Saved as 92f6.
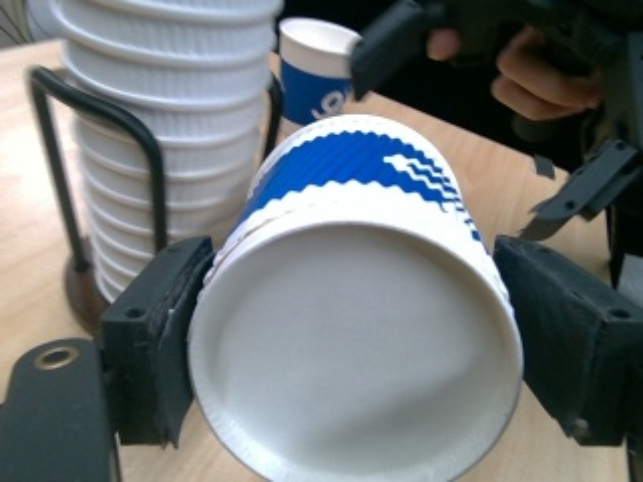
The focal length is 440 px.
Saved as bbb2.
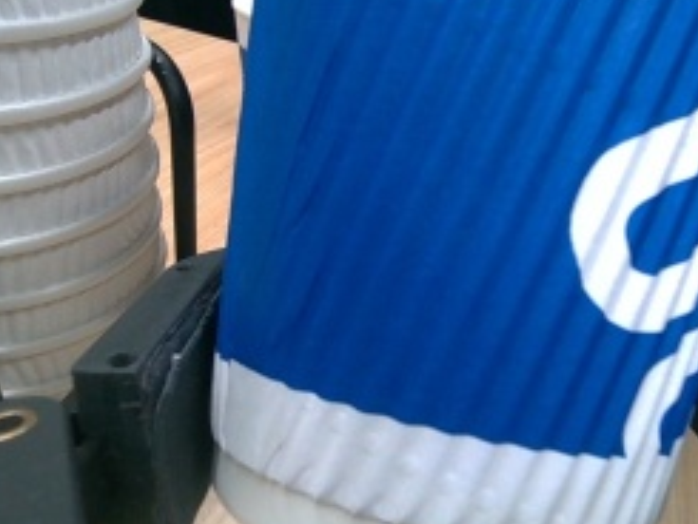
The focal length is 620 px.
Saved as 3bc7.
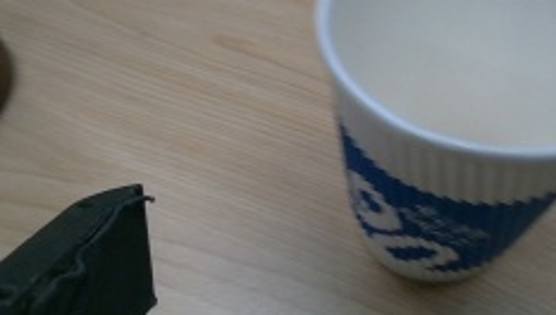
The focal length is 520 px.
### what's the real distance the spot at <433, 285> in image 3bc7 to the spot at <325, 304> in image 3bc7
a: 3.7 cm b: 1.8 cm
a: 3.7 cm

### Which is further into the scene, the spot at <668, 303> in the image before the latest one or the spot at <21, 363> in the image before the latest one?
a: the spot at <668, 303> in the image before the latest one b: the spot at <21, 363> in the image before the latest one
b: the spot at <21, 363> in the image before the latest one

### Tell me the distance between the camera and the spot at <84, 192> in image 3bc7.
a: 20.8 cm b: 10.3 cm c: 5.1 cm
a: 20.8 cm

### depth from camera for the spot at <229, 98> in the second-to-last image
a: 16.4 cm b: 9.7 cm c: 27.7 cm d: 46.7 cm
d: 46.7 cm

